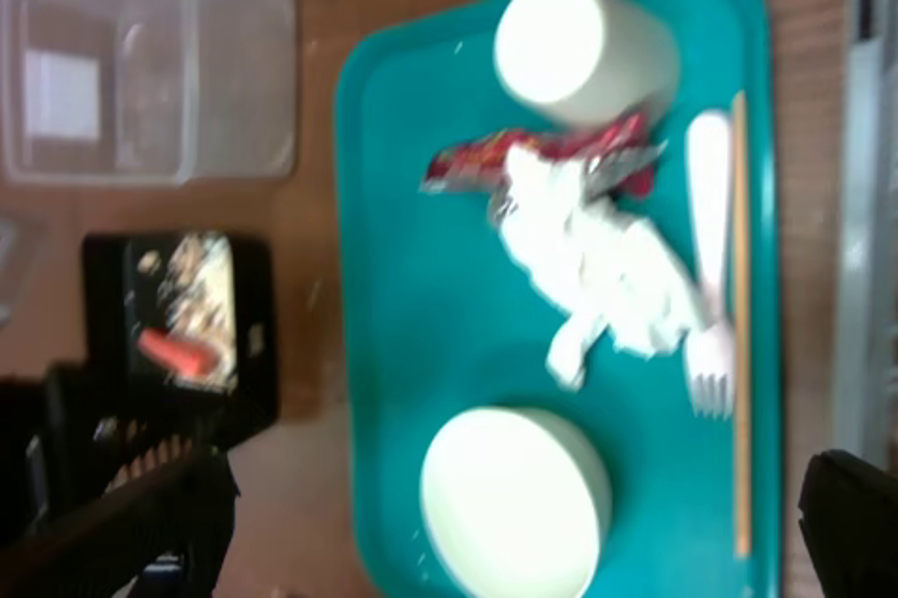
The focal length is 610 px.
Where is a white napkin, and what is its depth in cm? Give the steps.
Location: (603, 267)
Opposite edges: (530, 274), (653, 226)
Size in pixels = sqrt((653 - 530)^2 + (274 - 226)^2) = 132 px
Actual size ≈ 7.5 cm
Depth = focal length * actual size / size in pixels = 610 * 7.5 / 132 = 34.7 cm
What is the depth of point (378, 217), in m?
0.452
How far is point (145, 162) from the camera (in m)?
0.612
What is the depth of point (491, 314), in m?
0.402
